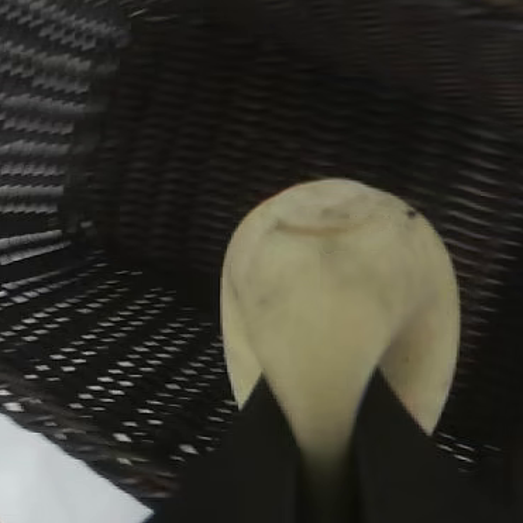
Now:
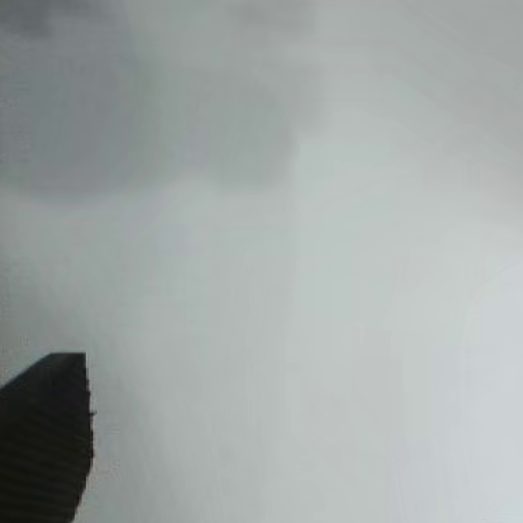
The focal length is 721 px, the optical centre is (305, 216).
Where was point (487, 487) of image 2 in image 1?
out of view
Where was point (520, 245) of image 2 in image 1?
out of view
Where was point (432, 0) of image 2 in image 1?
out of view
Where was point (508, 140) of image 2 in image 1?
out of view
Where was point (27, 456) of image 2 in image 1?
on the gripper
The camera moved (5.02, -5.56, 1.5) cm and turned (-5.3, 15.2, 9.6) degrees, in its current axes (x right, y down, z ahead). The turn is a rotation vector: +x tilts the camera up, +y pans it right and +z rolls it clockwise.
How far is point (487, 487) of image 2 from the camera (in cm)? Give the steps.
In image 1: out of view, so can't triangulate
Estimated depth ≈ 29.3 cm
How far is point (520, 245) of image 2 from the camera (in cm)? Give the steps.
In image 1: out of view, so can't triangulate
Estimated depth ≈ 28.5 cm
